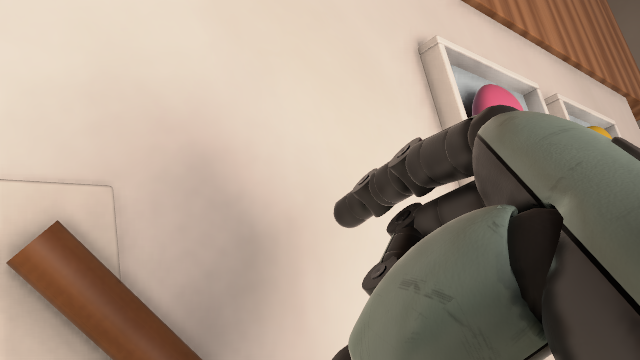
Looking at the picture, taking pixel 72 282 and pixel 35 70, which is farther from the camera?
pixel 35 70

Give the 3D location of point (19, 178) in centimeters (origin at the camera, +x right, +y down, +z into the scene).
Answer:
(-11.1, -0.1, 18.8)

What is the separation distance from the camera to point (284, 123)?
0.29 meters

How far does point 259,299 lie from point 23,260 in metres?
0.11

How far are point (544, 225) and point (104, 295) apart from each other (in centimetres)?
14.4

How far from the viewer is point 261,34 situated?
1.021 ft

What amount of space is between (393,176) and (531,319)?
3.43 inches

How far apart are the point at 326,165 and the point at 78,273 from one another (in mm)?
167

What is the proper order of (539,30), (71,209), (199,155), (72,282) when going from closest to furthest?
(72,282) < (71,209) < (199,155) < (539,30)

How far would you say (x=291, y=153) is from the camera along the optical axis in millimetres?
289

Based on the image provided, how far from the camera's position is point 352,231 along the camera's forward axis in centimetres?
29.8

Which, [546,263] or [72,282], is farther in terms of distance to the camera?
[72,282]

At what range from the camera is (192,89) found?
259 mm

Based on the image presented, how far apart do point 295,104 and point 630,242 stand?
10.11 inches

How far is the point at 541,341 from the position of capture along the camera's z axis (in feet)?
0.24

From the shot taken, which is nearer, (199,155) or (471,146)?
(471,146)

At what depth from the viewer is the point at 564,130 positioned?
92 mm

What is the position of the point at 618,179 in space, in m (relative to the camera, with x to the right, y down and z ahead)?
(0.042, 0.000, 0.072)

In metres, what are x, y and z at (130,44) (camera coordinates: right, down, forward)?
(-0.091, -0.065, 0.244)

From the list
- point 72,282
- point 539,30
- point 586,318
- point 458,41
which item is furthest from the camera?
point 539,30

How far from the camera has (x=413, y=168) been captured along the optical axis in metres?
0.15

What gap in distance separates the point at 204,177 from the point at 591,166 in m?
0.19

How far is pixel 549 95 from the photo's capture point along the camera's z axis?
637 millimetres
